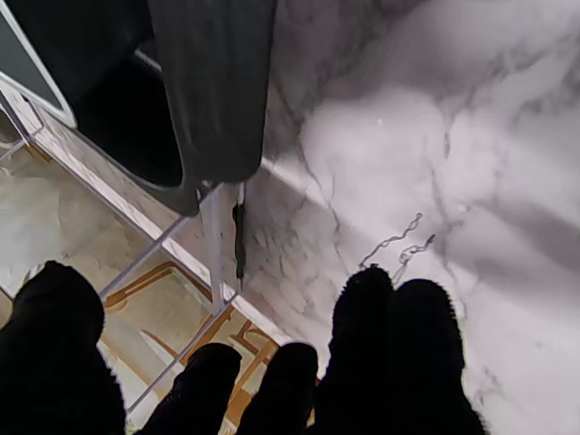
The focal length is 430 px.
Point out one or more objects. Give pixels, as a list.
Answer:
- shelf leg (214, 240)

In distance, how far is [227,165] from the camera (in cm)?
14.6

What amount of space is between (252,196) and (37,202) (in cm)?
68.8

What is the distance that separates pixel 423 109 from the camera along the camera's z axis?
0.515 feet

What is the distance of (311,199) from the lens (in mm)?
242

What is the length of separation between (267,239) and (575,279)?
0.639 ft

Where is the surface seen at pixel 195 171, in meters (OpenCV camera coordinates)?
(-0.036, -0.018, 0.164)

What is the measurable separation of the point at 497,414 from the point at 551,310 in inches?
5.08

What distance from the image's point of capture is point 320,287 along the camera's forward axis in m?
0.32

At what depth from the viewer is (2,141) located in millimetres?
859

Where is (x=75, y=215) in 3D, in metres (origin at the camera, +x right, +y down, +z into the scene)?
(-0.417, -0.005, 0.791)

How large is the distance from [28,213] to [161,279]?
0.30 m

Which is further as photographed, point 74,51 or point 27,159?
point 27,159

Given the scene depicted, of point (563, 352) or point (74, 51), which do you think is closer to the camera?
point (74, 51)

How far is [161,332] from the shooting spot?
71.5 cm

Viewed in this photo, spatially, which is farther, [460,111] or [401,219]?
[401,219]

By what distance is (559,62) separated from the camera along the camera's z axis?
122mm

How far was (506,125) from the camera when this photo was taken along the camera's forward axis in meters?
0.14
